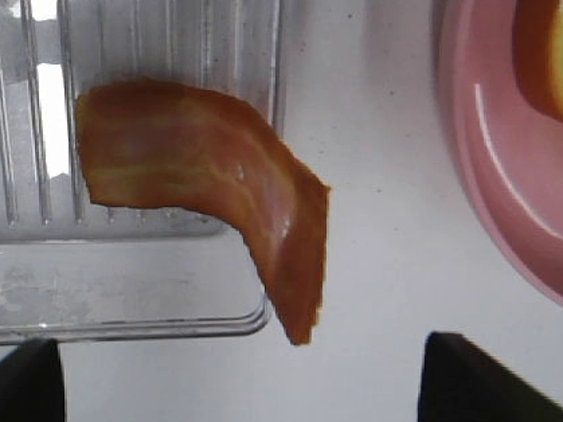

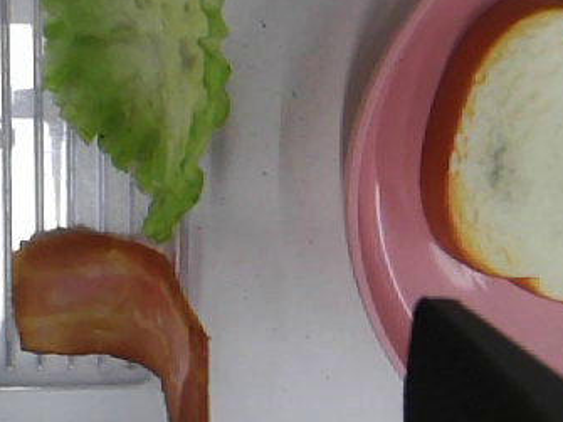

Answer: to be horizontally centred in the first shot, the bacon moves right.
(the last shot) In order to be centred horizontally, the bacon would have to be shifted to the right.
